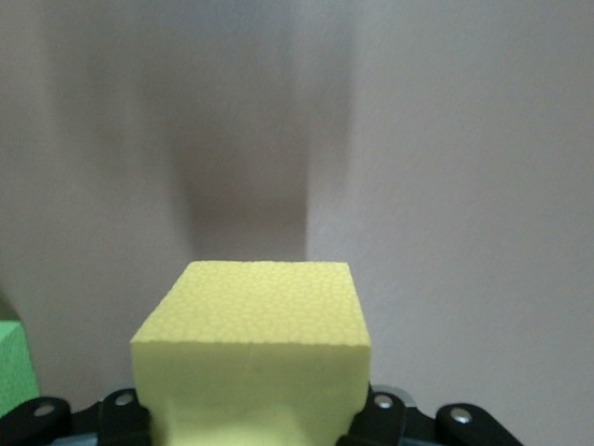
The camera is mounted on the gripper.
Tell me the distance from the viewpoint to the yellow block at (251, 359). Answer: 102 mm
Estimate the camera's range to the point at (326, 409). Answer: 105 mm
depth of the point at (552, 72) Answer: 206 mm
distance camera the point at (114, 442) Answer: 90 mm
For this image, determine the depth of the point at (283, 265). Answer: 153 mm
